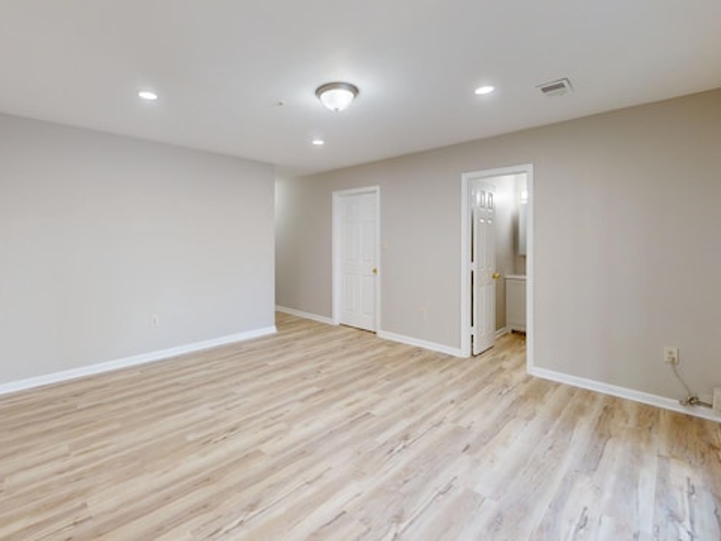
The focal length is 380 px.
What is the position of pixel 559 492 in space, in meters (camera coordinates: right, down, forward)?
(1.03, 1.17, 2.14)

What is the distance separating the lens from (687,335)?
3240 millimetres

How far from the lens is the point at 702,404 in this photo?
10.4 feet

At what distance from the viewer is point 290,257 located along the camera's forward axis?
670 centimetres

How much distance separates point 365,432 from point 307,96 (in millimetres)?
2524

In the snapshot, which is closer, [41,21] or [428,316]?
[41,21]

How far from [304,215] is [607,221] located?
4241 millimetres

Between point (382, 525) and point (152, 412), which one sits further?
point (152, 412)

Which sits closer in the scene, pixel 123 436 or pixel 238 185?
pixel 123 436

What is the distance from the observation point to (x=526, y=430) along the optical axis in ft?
9.24

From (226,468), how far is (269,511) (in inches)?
18.5

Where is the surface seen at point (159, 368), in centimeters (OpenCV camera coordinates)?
(-210, 102, 370)

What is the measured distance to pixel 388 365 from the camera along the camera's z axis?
411 centimetres

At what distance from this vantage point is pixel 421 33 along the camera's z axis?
211 centimetres

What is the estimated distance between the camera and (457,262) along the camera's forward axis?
14.8 ft

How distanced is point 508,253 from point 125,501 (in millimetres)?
5346

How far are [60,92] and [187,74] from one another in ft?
3.56

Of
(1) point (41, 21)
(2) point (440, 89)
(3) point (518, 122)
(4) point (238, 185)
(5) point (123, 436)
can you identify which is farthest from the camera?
(4) point (238, 185)

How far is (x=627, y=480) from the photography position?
230 cm

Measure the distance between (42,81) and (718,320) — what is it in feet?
17.0

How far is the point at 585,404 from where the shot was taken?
10.9 ft

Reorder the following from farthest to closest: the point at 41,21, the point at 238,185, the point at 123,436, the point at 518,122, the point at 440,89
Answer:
the point at 238,185 → the point at 518,122 → the point at 440,89 → the point at 123,436 → the point at 41,21

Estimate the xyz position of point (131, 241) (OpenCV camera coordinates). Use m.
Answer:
(-2.48, -0.32, 3.77)
